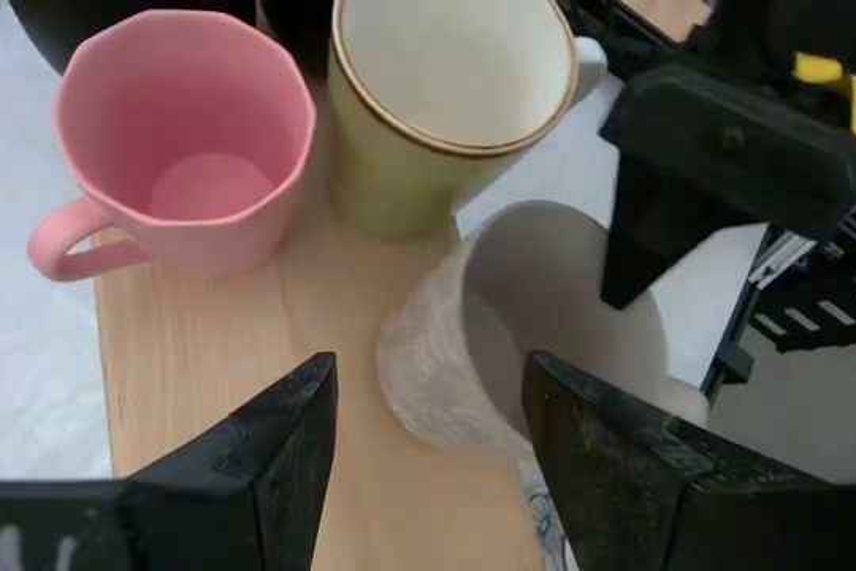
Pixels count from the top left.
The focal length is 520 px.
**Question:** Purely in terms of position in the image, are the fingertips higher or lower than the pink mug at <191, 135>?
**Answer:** In the image, the fingertips appear lower than the pink mug at <191, 135>.

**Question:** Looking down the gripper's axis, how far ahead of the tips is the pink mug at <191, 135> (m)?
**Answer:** Around 0.158 m to go.

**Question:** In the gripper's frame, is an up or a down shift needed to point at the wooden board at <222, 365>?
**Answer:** Go down.

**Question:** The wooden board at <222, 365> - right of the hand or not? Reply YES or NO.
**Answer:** NO

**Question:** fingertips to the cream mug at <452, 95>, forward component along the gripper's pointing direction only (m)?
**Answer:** 0.103 m.

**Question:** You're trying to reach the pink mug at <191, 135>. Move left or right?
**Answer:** From what I can see, left.

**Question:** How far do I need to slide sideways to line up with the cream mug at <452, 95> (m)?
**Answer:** Close to 0.014 m to the right.

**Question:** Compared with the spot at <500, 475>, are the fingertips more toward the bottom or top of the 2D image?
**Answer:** The fingertips are closer to the top edge than the spot at <500, 475>.

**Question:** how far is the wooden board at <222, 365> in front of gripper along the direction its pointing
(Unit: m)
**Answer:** 0.132 m ahead.

